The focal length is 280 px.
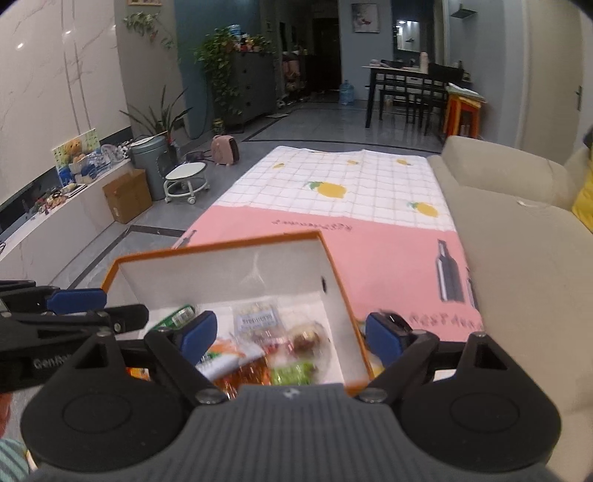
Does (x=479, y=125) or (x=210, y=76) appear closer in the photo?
(x=479, y=125)

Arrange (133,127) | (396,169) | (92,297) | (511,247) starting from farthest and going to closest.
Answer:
1. (133,127)
2. (396,169)
3. (511,247)
4. (92,297)

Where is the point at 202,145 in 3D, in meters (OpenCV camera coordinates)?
(-0.918, -1.081, 2.610)

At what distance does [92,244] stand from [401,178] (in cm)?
162.0

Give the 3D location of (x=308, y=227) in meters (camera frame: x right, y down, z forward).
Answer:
(0.034, -0.048, 0.569)

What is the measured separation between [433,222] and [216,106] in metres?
2.893

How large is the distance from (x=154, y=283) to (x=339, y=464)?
394mm

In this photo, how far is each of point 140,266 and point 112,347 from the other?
1.047ft

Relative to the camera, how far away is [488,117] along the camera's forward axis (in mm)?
1897

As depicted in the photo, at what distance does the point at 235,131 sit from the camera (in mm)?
2960

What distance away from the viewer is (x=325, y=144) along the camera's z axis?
240.2 cm

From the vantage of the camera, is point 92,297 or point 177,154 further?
point 177,154

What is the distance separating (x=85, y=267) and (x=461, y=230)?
1603 millimetres

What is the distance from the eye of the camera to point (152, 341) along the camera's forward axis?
7.9 cm

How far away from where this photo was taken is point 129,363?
0.075m

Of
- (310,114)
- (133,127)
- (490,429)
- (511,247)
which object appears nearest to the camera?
(490,429)

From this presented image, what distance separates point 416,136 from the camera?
2.635 metres

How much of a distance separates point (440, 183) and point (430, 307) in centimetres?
52.5

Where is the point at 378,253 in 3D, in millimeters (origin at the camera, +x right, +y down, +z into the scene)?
(157, 4, 490)

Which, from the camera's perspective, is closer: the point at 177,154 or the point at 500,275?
the point at 500,275

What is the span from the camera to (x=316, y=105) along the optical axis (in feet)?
13.724

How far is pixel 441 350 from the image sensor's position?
79 millimetres

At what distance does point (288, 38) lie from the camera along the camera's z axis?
4088mm
